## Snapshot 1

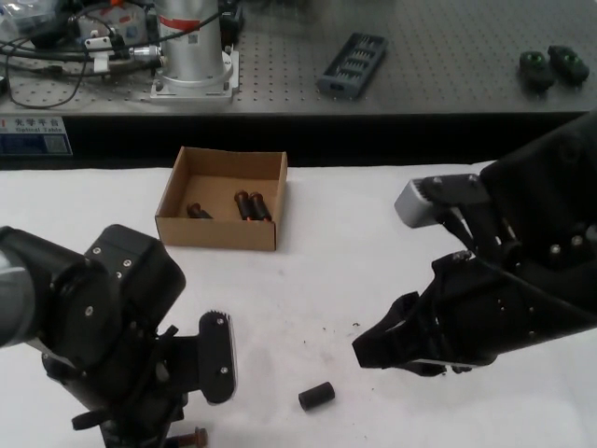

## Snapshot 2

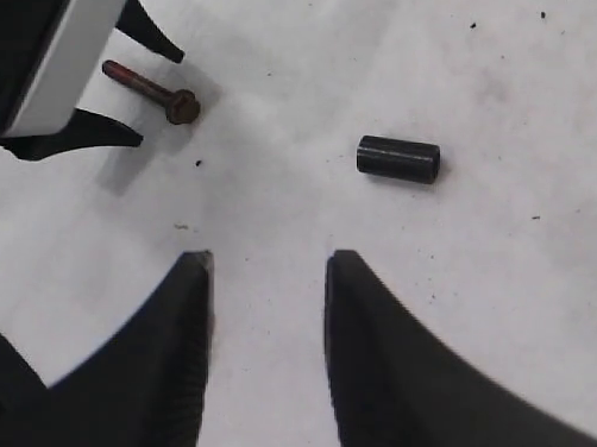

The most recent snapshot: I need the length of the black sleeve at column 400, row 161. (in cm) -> 3.6 cm
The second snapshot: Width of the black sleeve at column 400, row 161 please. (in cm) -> 1.7 cm
